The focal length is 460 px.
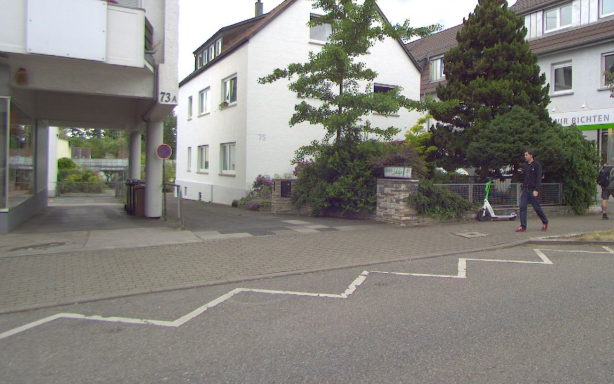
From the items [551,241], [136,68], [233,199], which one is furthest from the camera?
[233,199]

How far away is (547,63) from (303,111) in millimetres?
14289

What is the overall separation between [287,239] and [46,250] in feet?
13.1

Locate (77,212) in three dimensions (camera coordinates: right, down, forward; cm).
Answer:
(-689, 58, 1460)

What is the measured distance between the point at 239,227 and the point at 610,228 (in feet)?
27.6

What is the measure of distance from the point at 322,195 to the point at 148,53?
575cm

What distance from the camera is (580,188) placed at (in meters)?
14.2

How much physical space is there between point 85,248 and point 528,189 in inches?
363

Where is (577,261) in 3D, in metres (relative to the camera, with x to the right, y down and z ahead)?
(4.37, 1.09, 7.23)

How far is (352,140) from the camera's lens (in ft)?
45.4

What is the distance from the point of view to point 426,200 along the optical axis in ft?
37.8

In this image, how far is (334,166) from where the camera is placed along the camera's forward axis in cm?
1312

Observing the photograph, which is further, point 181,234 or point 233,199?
point 233,199

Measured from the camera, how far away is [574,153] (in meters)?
14.1

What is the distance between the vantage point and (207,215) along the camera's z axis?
13.6 m

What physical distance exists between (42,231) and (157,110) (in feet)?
12.9

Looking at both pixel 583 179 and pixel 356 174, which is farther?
pixel 583 179

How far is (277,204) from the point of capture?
15439 millimetres

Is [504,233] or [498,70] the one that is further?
[498,70]

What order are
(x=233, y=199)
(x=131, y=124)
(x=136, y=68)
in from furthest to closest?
(x=233, y=199)
(x=131, y=124)
(x=136, y=68)

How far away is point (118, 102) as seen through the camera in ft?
52.4

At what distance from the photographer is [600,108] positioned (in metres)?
18.6

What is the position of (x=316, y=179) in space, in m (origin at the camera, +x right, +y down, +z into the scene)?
(0.28, -0.36, 13.67)
